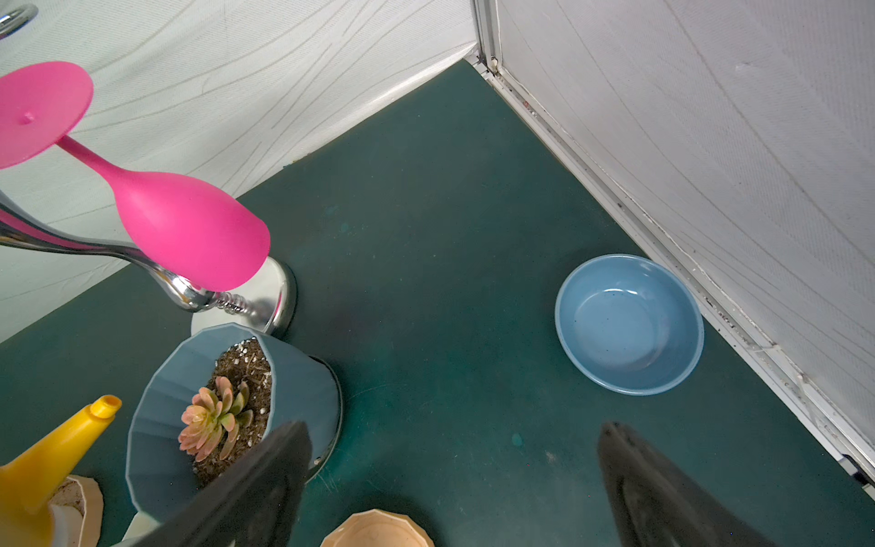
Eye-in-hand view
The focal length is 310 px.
What is the distance that the fingertips are from the green succulent?
The green succulent is 0.271m away.
What is the distance that the fingertips are from the blue bowl @ 630,329?
The blue bowl @ 630,329 is 0.281m away.
